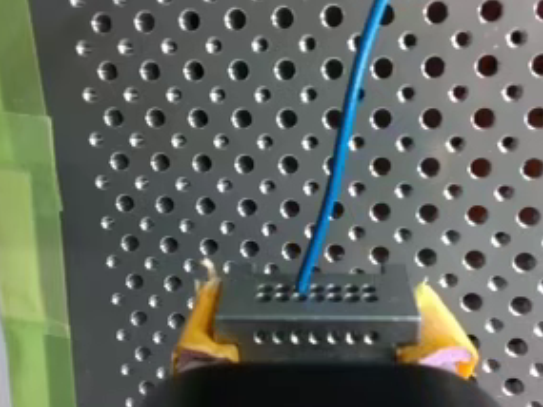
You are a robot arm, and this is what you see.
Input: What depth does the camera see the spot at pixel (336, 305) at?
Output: Approximately 111 mm
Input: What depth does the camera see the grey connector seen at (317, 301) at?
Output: Approximately 113 mm
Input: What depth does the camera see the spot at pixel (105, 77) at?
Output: Approximately 263 mm
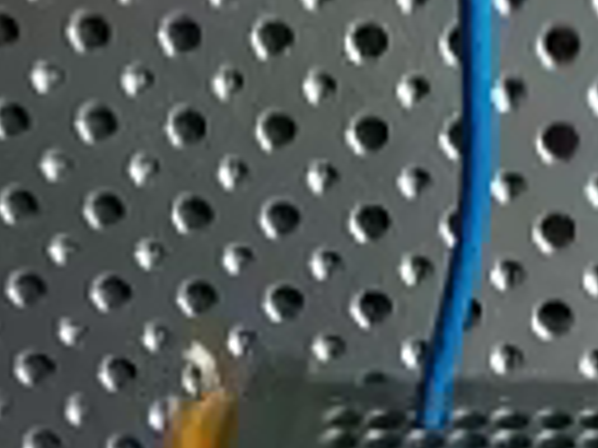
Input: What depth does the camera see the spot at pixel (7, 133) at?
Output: Approximately 320 mm
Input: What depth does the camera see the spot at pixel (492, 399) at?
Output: Approximately 121 mm
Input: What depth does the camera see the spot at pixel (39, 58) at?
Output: Approximately 311 mm
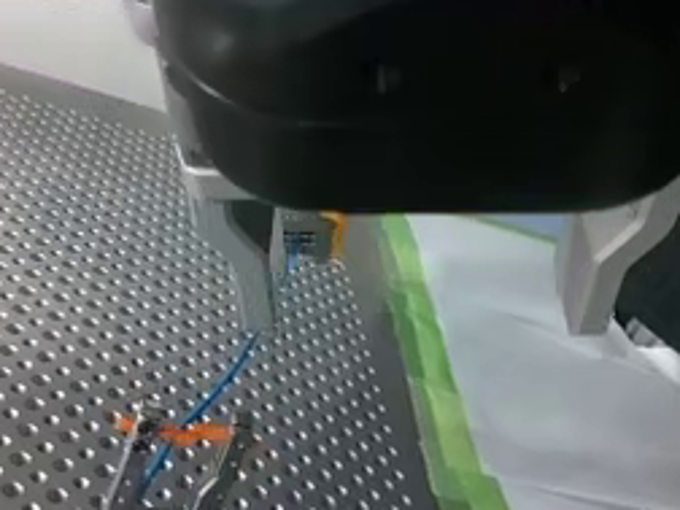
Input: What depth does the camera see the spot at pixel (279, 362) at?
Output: Approximately 545 mm
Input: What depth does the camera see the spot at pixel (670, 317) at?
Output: Approximately 845 mm
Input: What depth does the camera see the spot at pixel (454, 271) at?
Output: Approximately 773 mm
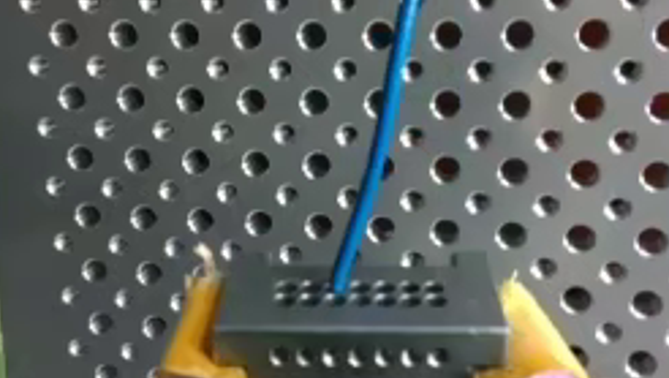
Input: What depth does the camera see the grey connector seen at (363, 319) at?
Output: Approximately 110 mm
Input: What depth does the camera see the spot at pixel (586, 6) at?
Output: Approximately 224 mm
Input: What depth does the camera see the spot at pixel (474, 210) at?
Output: Approximately 250 mm
